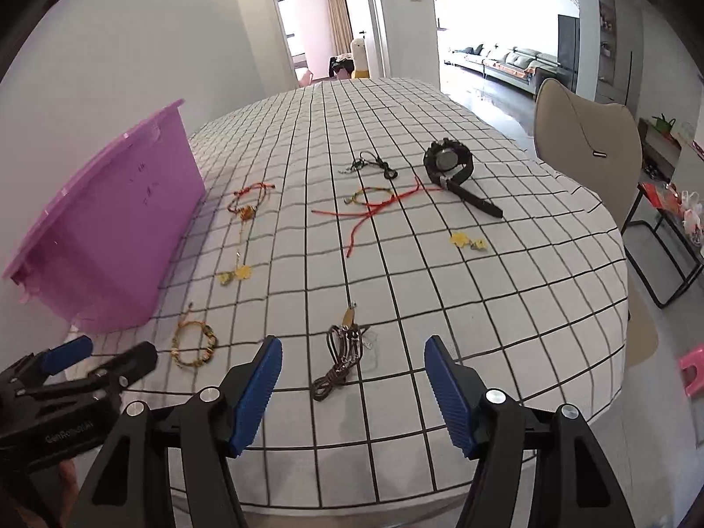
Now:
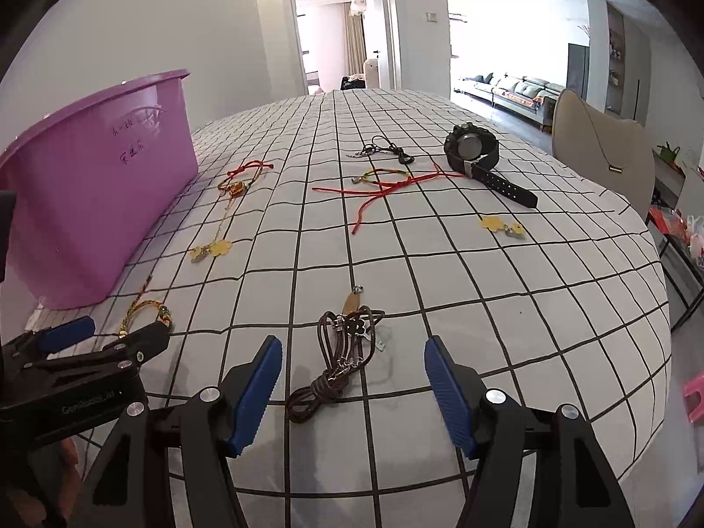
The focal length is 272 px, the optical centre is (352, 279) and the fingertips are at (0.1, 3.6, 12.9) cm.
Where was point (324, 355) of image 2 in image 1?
[331, 355]
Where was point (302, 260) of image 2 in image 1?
[310, 282]
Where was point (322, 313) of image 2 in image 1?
[329, 326]
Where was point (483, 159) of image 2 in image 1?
[458, 172]
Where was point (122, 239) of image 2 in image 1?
[152, 267]
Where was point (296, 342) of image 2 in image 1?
[312, 346]
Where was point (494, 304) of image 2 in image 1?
[452, 311]
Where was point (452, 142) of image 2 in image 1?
[430, 158]
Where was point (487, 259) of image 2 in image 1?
[452, 273]
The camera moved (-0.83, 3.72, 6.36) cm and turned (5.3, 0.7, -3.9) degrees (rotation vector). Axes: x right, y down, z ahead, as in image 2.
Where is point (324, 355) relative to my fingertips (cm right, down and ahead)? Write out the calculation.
In image 1: (331, 355)
Lens distortion: small
Without the rotation = (331, 355) rotated by (-5.3, -0.7, 3.9) degrees = (321, 381)
Shift in y = 381 - 355 = 26 px
Pixels from centre = 381 - 279 = 102 px
Depth = (focal length * move down - pixels from centre * move ahead) / shift = (272 * 3.72 - 102 * 6.36) / 26 = (1011.84 - 648.72) / 26 = 363.12 / 26 = 14.0 cm
Right of the camera = (x - centre x) * depth / focal length = (324 - 352) * 14.0 / 272 = -1.4 cm
Down from the camera = (y - centre y) * depth / focal length = (355 - 279) * 14.0 / 272 = 3.9 cm
From the fingertips = (right, down, depth) - fingertips = (-1.4, 3.9, 14.0) - (0.1, 3.6, 12.9) = (-1.5, 0.3, 1.1) cm
Between the fingers? maybe
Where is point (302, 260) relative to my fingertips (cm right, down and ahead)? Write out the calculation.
In image 1: (310, 282)
Lens distortion: small
Without the rotation = (310, 282) rotated by (-5.3, -0.7, 3.9) degrees = (305, 304)
Shift in y = 304 - 260 = 44 px
Pixels from centre = 304 - 279 = 25 px
Depth = (focal length * move down - pixels from centre * move ahead) / shift = (272 * 3.72 - 25 * 6.36) / 44 = (1011.84 - 159) / 44 = 852.84 / 44 = 19.4 cm
Right of the camera = (x - centre x) * depth / focal length = (302 - 352) * 19.4 / 272 = -3.6 cm
Down from the camera = (y - centre y) * depth / focal length = (260 - 279) * 19.4 / 272 = -1.4 cm
From the fingertips = (right, down, depth) - fingertips = (-3.6, -1.4, 19.4) - (0.1, 3.6, 12.9) = (-3.7, -5.0, 6.5) cm
Between the fingers? no
